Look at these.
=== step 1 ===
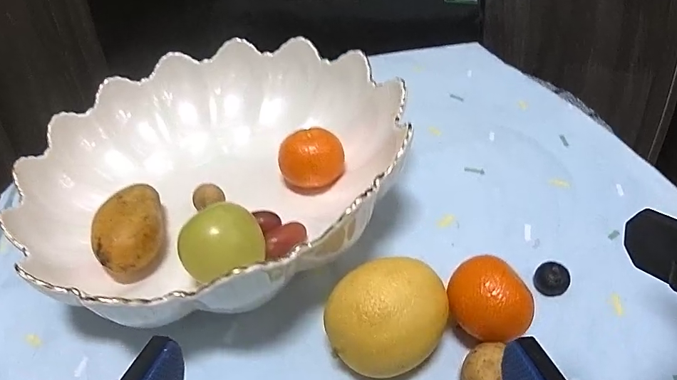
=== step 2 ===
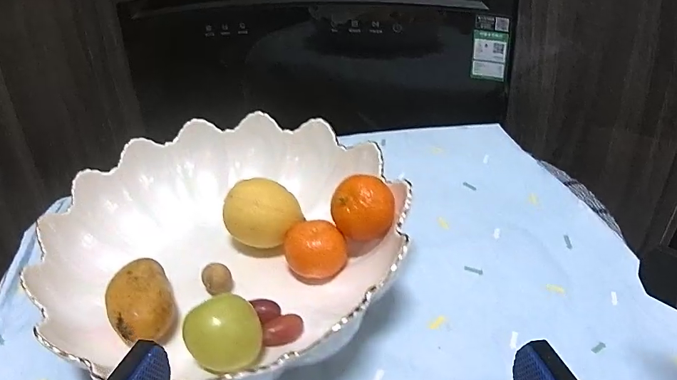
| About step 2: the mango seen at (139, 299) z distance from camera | 25.8 cm |
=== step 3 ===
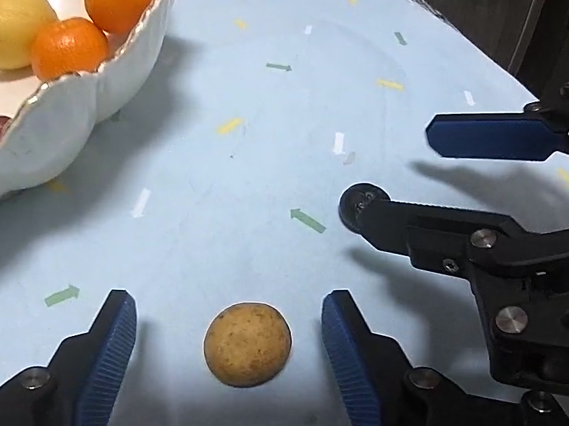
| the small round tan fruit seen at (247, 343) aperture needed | 2.7 cm |
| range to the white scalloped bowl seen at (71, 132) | 14.2 cm |
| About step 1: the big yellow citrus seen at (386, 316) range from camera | 17.9 cm |
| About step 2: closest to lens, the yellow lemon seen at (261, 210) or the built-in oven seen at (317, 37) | the yellow lemon |
